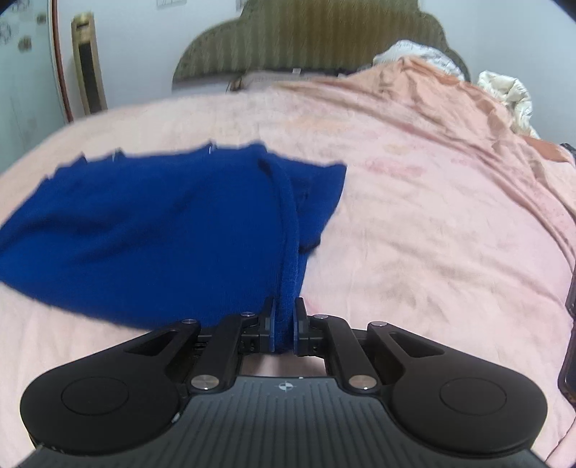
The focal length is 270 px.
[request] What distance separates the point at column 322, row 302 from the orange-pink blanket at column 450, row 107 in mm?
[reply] 626 millimetres
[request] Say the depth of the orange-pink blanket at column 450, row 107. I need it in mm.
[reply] 508 millimetres
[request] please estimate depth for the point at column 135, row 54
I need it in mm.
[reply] 1053 millimetres
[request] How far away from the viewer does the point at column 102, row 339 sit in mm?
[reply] 147 millimetres
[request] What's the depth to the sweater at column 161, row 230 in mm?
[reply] 208 millimetres
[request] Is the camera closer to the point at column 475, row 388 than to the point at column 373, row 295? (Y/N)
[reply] Y
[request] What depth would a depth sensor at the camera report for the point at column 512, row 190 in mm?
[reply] 280 millimetres
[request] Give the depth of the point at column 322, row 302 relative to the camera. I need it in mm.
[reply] 178 millimetres
